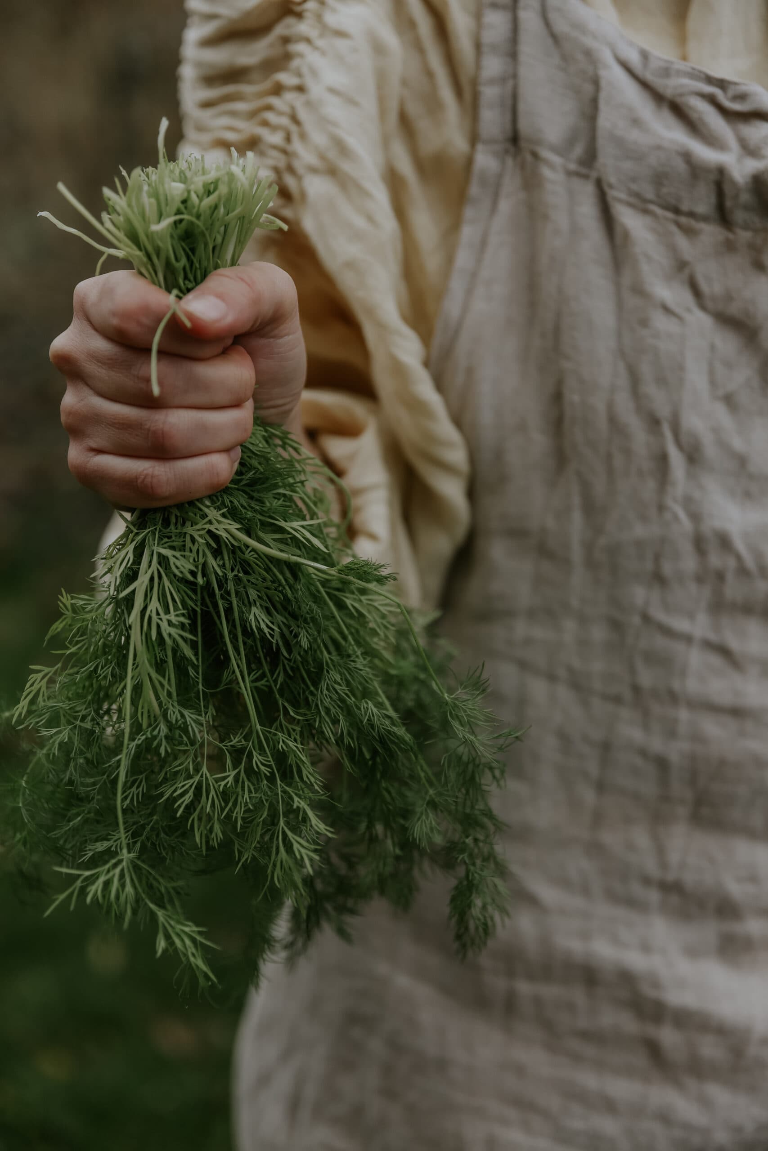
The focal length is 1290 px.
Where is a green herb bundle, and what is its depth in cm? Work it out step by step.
Position in the image: (251, 680)
Edge pixels: (159, 140), (303, 945)
Apparent size = √((303 - 159)² + (945 - 140)²) = 818 px
Real size ≈ 29.0 cm
Distance = focal length · real size / apparent size = 1290 · 29.0 / 818 = 45.7 cm
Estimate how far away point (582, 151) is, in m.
0.514
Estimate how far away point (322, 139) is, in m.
0.510
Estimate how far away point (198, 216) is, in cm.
40.8
